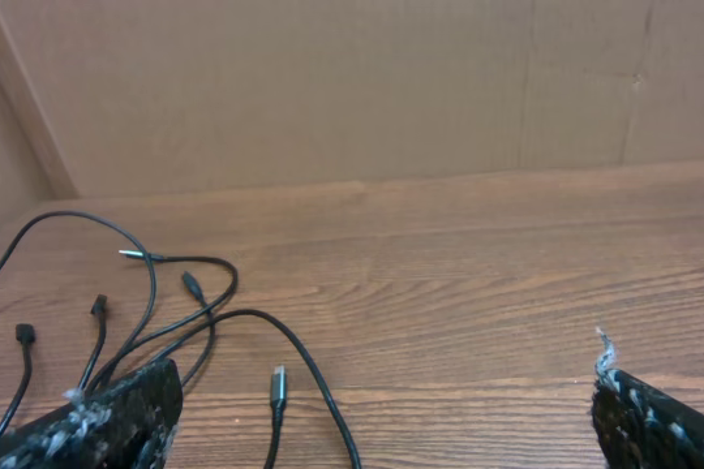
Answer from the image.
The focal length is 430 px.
[request] what's the side-to-side gap from the fingers to the dark plug near (25,334)
In millimeters, please. Tell me briefly.
[reply] 321 millimetres to the left or so.
